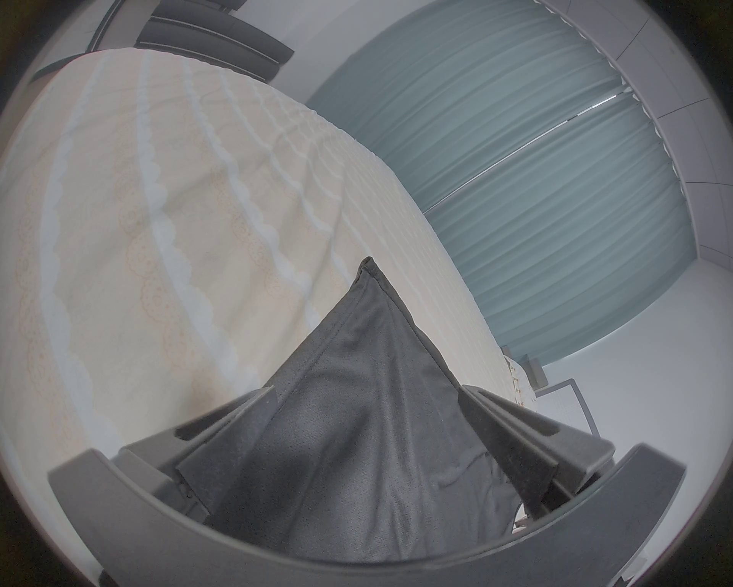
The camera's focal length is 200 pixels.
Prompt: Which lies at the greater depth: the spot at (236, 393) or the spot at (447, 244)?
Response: Probably the spot at (447, 244).

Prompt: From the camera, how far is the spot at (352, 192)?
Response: I'd estimate 364 mm.

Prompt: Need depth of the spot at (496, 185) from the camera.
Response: Roughly 1141 mm.

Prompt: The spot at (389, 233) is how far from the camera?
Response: Around 414 mm.

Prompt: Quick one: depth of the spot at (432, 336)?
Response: 327 mm, roughly.

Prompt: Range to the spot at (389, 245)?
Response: 372 mm.

